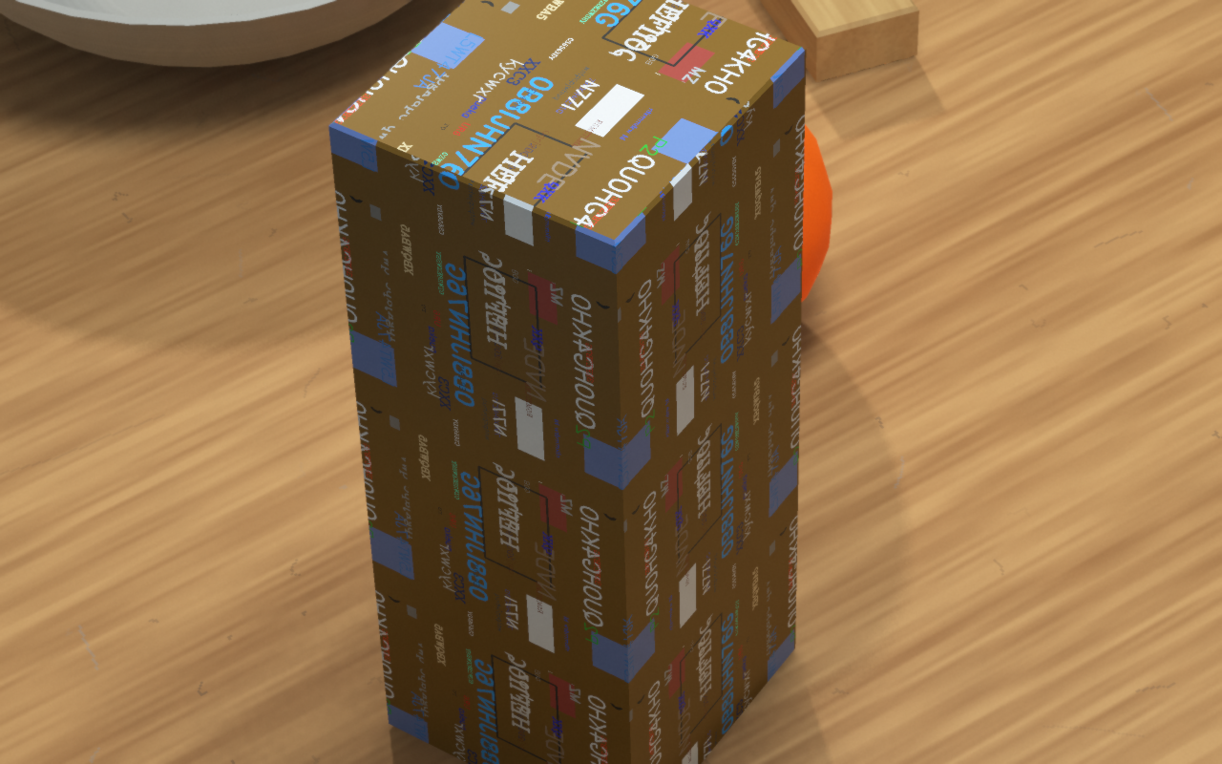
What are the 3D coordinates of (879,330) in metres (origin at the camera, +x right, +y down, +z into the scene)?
(0.070, -0.013, 0.942)

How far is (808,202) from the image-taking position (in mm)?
900

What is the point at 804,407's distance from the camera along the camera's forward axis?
923 millimetres

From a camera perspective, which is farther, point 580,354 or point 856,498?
point 856,498

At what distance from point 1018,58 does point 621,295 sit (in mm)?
343

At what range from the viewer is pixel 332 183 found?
3.245ft

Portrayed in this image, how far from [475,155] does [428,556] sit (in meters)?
0.12

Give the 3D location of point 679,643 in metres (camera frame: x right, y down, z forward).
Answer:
(0.015, 0.057, 0.799)

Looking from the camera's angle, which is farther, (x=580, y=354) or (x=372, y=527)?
(x=372, y=527)

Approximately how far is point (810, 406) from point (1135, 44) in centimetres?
17.3

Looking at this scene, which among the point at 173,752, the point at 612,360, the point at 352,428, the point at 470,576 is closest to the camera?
the point at 612,360

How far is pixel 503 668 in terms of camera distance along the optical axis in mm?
807

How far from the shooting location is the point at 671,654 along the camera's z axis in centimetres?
79.7

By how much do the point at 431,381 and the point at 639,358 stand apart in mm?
54

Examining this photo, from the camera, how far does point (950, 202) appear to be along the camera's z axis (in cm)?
97.7

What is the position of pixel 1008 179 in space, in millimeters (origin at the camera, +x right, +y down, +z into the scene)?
(108, -55, 984)

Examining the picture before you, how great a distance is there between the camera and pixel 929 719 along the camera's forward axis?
0.85 metres

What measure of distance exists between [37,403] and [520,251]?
25.5cm

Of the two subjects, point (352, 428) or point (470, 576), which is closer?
point (470, 576)

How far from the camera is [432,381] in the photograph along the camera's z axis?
756 mm

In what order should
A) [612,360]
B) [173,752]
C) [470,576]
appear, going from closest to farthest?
[612,360], [470,576], [173,752]

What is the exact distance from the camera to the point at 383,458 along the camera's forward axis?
30.84 inches
